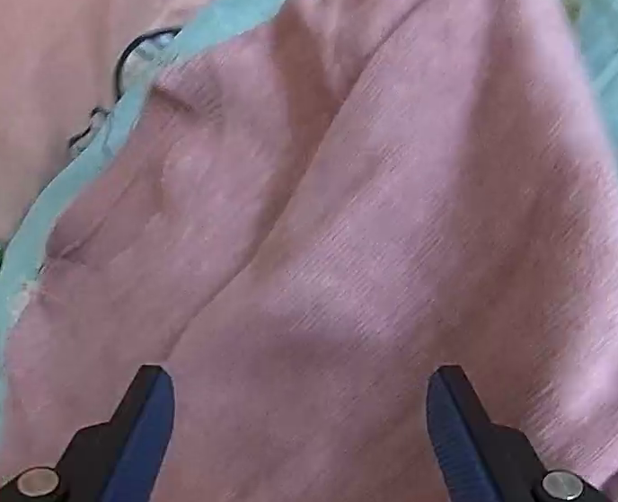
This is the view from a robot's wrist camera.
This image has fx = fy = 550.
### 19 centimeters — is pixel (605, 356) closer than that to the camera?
Yes

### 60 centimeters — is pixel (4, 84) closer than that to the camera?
Yes

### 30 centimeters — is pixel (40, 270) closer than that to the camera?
No

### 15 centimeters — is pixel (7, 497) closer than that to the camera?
Yes

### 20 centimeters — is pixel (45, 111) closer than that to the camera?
No

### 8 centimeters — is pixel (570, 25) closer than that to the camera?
No

